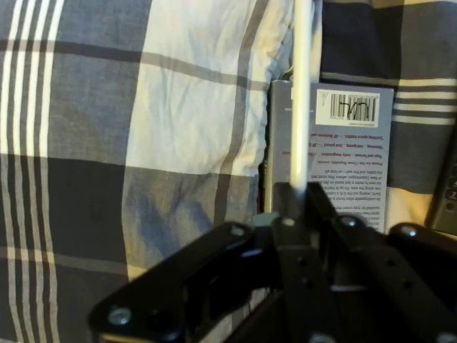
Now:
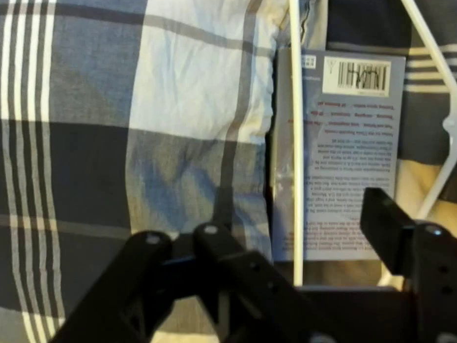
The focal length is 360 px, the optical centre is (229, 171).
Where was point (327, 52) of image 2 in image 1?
[319, 85]
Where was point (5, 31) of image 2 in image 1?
[5, 67]
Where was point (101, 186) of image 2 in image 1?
[98, 220]
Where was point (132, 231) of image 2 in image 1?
[128, 267]
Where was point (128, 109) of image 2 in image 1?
[125, 147]
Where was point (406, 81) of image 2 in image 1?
[394, 112]
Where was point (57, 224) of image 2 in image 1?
[54, 257]
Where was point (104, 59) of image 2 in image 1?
[102, 97]
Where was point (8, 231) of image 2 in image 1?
[5, 262]
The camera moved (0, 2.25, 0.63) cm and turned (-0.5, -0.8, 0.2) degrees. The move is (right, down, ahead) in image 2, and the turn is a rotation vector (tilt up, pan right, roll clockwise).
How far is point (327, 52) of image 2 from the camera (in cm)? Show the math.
Match in image 1: (319, 85)
Lens distortion: small
Corrected for the turn = (319, 85) rotated by (0.5, 0.8, -0.2) degrees = (324, 81)
Disparity in y = 81 - 52 = 29 px
Pixels from centre = 81 - 171 = -90 px
Depth = (focal length × move down - pixels from centre × move ahead) / disparity = (360 × 2.25 - (-90) × 0.63) / 29 = (810 - (-56.7)) / 29 = 866.7 / 29 = 29.9 cm
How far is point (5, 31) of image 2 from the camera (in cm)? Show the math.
Match in image 1: (5, 67)
Lens distortion: small
Corrected for the turn = (5, 67) rotated by (0.5, 0.8, -0.2) degrees = (11, 65)
Disparity in y = 65 - 31 = 34 px
Pixels from centre = 65 - 171 = -106 px
Depth = (focal length × move down - pixels from centre × move ahead) / disparity = (360 × 2.25 - (-106) × 0.63) / 34 = (810 - (-66.78)) / 34 = 876.78 / 34 = 25.8 cm
